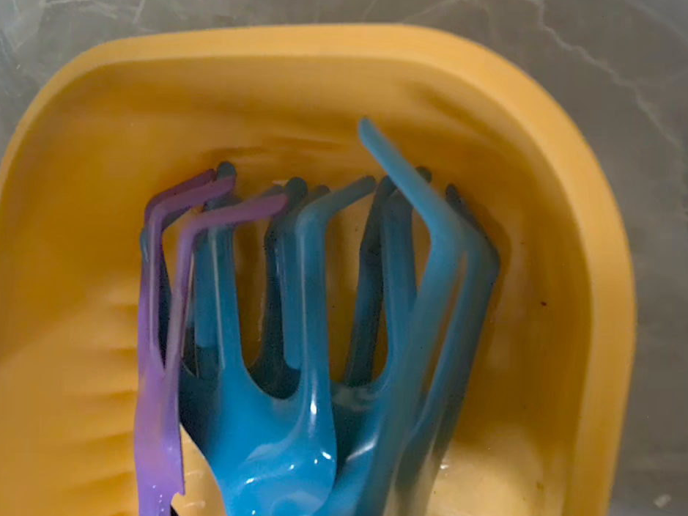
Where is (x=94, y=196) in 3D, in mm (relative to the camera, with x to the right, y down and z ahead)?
(-78, -17, 154)

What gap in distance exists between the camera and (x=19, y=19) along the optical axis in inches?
10.05

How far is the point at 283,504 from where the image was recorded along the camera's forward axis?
4.78 inches

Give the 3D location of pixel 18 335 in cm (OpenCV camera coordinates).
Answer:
(-9.9, 2.2, 14.6)

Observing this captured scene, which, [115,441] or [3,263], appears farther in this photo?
[115,441]

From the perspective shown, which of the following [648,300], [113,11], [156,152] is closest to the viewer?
[648,300]

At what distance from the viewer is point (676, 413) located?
12.6 cm

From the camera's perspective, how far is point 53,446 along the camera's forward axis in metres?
0.16

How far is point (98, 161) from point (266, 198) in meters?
0.05

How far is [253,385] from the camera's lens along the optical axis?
0.13 metres

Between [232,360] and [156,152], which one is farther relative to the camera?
[156,152]

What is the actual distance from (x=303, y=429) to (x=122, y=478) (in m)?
0.10

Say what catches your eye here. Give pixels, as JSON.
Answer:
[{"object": "blue rake", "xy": [425, 325]}]

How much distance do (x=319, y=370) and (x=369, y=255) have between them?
3.5cm

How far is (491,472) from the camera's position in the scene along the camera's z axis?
140mm

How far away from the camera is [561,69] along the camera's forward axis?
0.476 ft

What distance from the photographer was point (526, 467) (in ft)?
0.44

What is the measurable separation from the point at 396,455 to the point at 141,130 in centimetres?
11.3
